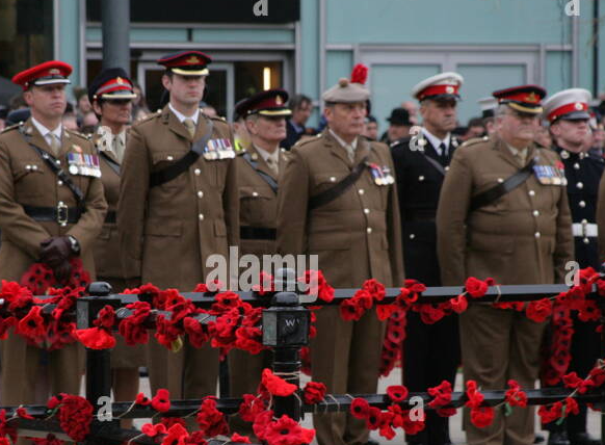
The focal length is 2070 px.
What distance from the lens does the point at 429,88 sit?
12713 millimetres

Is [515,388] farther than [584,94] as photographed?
No

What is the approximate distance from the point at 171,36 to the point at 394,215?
15687 millimetres

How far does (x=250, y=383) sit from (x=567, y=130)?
9.78ft

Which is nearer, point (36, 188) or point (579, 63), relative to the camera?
point (36, 188)

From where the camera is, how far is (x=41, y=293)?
11.1 meters

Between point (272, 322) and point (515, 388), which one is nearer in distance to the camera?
point (272, 322)

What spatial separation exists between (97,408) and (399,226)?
5068 mm

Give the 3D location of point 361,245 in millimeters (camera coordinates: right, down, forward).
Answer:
(334, 133, 11805)

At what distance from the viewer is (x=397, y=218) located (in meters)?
12.1

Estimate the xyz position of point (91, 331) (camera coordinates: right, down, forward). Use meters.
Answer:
(-0.74, 0.38, 7.23)

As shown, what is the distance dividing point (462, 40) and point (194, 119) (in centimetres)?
1723

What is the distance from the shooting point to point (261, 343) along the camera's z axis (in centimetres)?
678

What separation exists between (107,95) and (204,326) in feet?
18.2

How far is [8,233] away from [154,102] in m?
16.2

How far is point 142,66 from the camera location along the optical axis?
27.4m

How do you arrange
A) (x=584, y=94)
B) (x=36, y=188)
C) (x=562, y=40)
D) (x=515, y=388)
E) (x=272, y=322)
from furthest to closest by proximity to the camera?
(x=562, y=40)
(x=584, y=94)
(x=36, y=188)
(x=515, y=388)
(x=272, y=322)

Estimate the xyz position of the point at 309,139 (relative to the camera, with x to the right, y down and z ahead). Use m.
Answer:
(0.04, -0.47, 11.91)

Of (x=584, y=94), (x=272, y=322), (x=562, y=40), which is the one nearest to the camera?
(x=272, y=322)

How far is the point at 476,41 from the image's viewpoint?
2866cm

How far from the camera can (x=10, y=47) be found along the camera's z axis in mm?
27309

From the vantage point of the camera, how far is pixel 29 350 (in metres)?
11.1

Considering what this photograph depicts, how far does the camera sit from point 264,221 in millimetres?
12286
